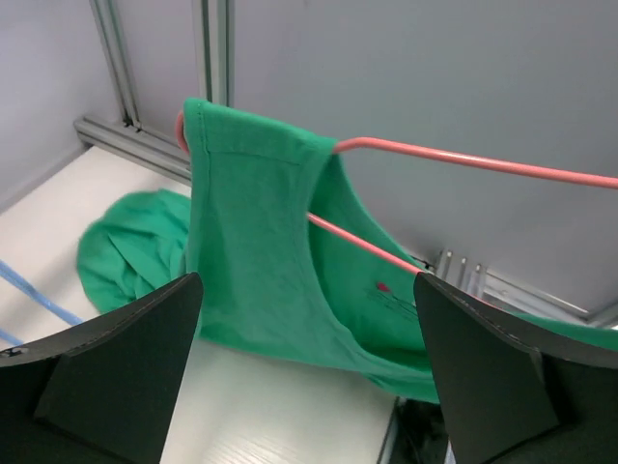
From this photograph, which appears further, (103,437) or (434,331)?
(434,331)

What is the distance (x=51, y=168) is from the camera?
27.92 inches

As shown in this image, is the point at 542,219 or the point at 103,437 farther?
the point at 542,219

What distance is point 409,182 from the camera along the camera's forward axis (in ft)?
2.13

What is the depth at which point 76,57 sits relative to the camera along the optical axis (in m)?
0.67

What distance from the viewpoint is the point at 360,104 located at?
0.58 meters

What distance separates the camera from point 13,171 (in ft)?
2.12

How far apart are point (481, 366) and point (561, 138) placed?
51.7 cm

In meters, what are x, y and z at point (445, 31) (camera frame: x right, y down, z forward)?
(0.165, -0.253, 0.461)

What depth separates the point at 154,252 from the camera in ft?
2.02

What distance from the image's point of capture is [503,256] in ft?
2.25

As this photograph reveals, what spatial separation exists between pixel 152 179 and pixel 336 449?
0.56 meters

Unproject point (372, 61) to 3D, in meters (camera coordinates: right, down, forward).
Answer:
(0.085, -0.246, 0.525)

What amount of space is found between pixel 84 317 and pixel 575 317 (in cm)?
83.3

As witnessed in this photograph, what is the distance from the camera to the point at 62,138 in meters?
0.71

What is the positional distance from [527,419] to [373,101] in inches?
21.78

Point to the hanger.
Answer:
(463,159)
